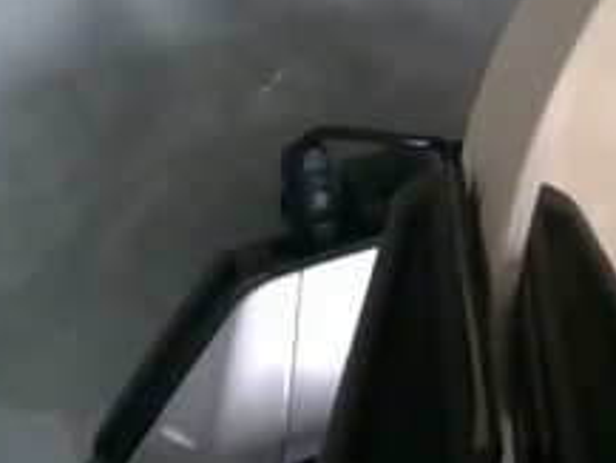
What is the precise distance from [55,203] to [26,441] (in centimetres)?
17.7

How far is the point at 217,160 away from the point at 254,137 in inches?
1.16

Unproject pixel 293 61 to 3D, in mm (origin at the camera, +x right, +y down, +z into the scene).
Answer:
(-8, -115, 640)

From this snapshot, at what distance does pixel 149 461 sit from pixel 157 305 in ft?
0.739

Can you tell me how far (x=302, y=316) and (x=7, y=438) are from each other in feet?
1.086

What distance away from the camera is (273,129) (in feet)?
2.136

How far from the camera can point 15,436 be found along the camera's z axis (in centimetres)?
67.8

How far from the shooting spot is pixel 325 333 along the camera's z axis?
0.447 metres

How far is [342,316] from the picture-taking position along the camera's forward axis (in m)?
0.447

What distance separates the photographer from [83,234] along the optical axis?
646mm

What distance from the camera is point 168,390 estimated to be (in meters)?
0.450

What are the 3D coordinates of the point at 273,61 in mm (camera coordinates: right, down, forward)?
(-21, -115, 637)

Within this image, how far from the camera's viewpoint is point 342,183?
466mm

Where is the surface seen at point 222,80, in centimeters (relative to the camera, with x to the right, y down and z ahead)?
(-5.5, -10.0, 63.5)

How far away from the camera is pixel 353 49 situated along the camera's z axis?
0.646 metres

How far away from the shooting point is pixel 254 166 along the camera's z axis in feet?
2.151
